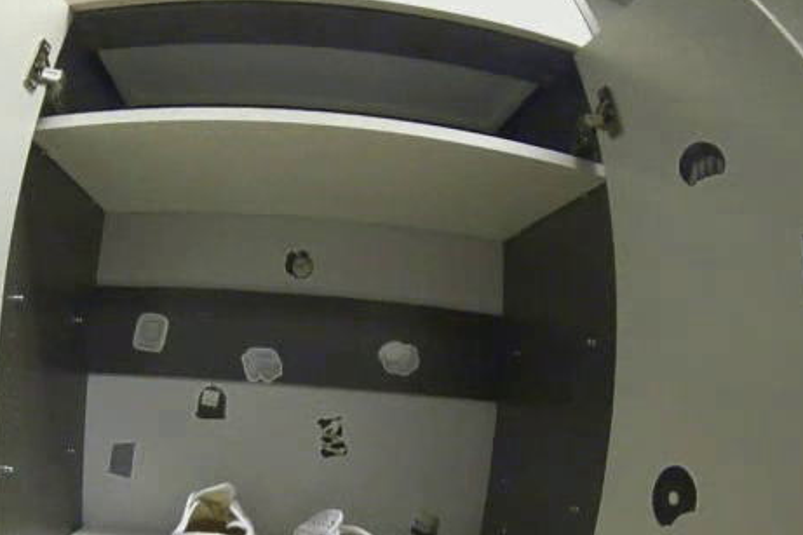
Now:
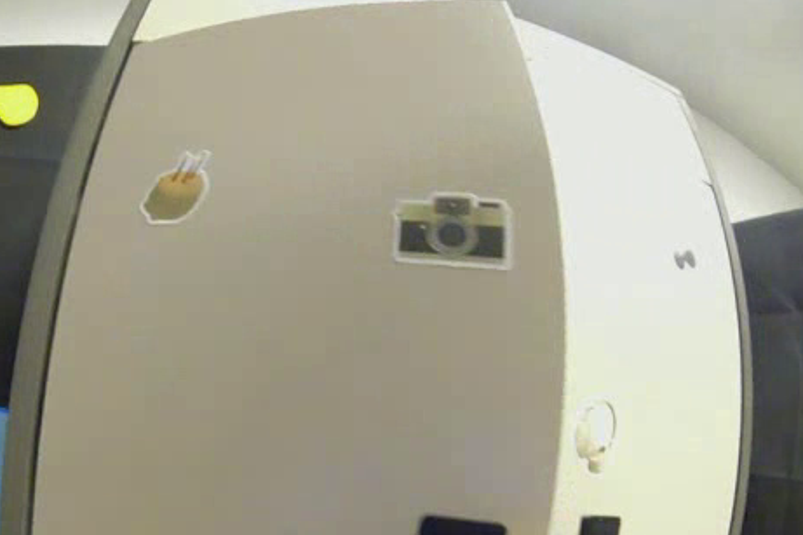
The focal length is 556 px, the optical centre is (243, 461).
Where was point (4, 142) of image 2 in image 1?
out of view
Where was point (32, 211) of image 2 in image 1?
hidden
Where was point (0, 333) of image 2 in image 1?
out of view
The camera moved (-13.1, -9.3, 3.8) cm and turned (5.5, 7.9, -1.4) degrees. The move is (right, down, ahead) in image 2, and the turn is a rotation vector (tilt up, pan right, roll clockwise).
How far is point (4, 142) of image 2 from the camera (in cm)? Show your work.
Same point in image 1: out of view, so can't triangulate
Depth by eye: about 66.4 cm
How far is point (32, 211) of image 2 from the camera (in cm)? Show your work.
Same point in image 1: hidden, so can't triangulate
Depth by eye: about 67.1 cm
